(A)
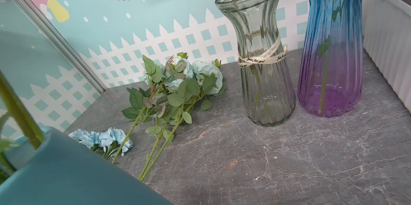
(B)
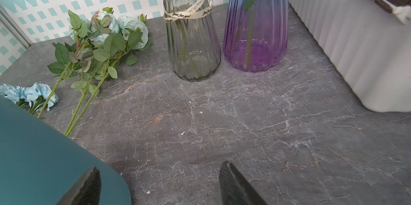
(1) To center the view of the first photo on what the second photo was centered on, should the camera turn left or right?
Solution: right
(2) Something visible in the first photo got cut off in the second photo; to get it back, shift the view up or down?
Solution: up
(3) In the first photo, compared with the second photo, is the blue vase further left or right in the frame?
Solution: right
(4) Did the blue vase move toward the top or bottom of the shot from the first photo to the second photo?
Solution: top
